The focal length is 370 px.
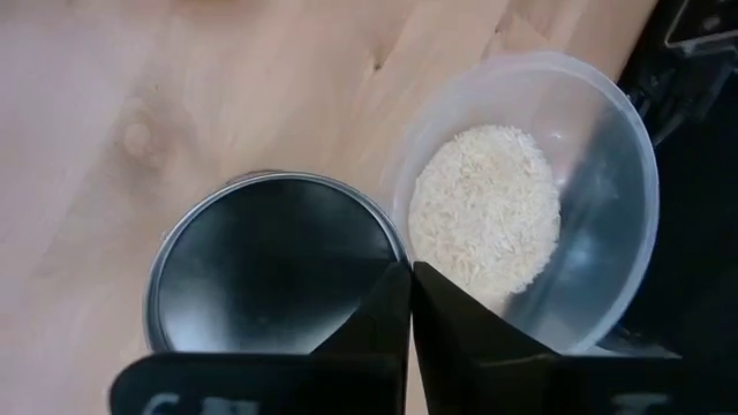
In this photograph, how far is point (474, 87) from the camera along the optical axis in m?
0.171

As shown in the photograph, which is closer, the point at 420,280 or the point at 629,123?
the point at 420,280

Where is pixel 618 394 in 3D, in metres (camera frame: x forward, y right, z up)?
(0.036, 0.024, -0.018)

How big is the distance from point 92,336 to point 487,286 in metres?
0.204

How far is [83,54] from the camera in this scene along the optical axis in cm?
16.2

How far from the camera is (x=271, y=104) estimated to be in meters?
0.184

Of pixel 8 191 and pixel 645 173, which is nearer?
pixel 8 191

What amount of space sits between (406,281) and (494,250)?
0.135m

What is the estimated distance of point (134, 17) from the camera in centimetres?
16.4

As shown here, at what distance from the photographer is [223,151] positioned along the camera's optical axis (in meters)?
0.182

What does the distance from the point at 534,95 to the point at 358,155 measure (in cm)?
9.3

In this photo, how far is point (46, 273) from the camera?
0.557ft

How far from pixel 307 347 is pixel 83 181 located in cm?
13.3

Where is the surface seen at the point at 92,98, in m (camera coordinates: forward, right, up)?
(0.165, -0.125, 0.050)

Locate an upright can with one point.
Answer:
[271,265]

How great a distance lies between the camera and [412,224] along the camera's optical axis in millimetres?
198

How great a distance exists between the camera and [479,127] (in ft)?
0.653

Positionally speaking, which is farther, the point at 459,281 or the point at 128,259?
the point at 459,281
